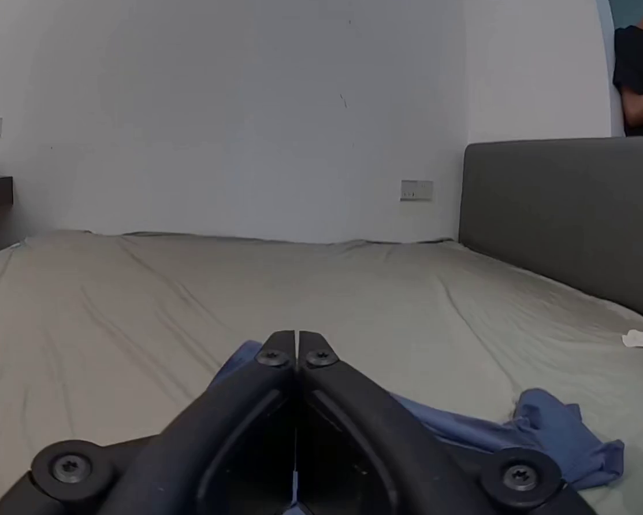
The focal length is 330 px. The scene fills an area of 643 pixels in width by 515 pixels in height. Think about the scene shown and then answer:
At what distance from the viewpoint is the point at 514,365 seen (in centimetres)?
57.6

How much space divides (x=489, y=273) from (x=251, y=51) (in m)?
1.328

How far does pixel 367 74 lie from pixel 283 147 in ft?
1.718

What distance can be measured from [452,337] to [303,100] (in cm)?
112.2

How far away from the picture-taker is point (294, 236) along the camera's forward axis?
58.21 inches

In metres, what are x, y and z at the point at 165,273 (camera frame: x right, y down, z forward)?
(-0.473, 0.064, 0.939)

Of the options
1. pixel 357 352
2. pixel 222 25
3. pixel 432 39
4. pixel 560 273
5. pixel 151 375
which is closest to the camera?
pixel 151 375

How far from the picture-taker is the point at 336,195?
1463 mm

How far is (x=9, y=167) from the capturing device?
1084 mm

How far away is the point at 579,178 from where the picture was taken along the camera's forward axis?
0.854 metres

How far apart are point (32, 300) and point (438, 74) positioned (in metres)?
1.850

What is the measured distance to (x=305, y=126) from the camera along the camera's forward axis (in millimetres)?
1348

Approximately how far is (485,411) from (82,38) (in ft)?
6.249

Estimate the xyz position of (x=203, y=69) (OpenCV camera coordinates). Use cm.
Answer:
(-51.0, -79.0, 118.2)

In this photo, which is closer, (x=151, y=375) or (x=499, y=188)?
(x=151, y=375)

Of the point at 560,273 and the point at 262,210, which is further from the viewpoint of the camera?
the point at 262,210

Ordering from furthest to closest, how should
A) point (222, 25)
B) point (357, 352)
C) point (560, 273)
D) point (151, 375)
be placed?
point (222, 25) > point (560, 273) > point (357, 352) > point (151, 375)

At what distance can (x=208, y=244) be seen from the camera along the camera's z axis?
1291mm

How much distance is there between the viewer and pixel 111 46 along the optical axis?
1.051m

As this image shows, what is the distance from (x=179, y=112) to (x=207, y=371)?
1.137 m

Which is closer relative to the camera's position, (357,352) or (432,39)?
(357,352)

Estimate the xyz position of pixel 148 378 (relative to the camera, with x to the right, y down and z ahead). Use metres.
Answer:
(-0.279, 0.214, 0.482)

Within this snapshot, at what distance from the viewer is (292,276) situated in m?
1.045
